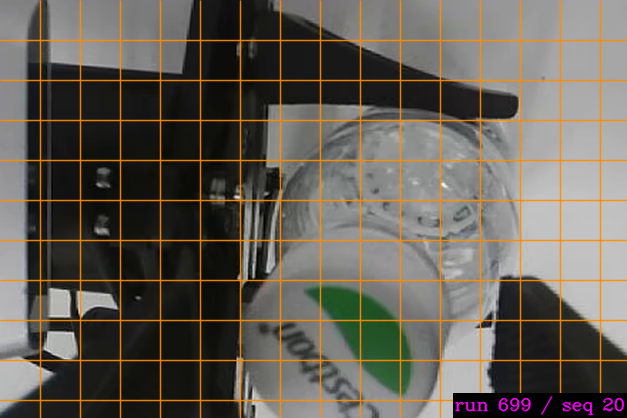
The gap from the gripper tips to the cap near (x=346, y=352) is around 1.7 centimeters.
